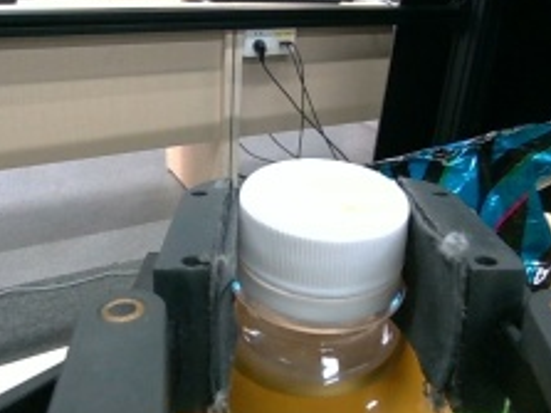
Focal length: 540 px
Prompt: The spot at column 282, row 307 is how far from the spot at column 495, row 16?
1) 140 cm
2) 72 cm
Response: 1)

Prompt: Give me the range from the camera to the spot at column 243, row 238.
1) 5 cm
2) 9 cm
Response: 2)

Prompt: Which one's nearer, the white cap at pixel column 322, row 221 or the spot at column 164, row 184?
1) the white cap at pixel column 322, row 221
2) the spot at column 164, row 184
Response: 1)

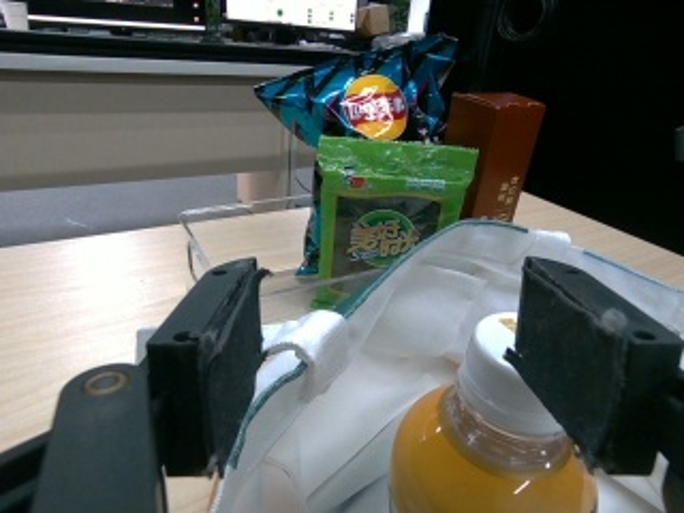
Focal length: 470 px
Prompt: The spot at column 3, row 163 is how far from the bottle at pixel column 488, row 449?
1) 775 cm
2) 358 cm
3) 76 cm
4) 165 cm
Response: 4)

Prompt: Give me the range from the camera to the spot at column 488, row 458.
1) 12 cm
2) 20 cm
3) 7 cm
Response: 1)

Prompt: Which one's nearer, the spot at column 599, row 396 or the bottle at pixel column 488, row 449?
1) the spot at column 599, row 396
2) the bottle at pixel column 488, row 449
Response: 1)

